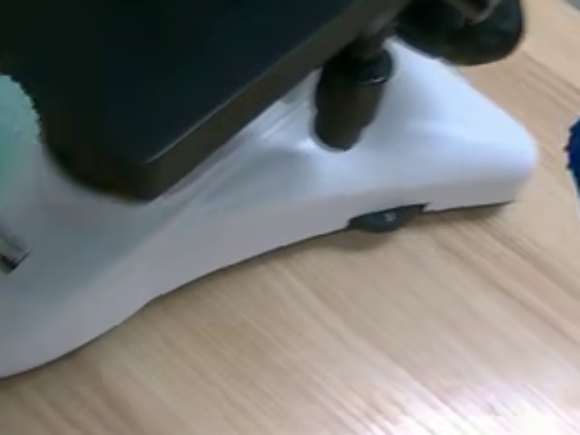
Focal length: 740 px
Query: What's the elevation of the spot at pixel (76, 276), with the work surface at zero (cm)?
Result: 5.7
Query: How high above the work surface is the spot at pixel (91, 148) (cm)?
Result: 18.2
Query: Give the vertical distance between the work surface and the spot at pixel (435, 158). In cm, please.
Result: 5.1
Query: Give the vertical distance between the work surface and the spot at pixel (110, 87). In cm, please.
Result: 18.5
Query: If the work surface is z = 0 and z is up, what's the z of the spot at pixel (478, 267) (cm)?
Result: 0.0
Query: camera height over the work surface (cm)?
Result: 32.5
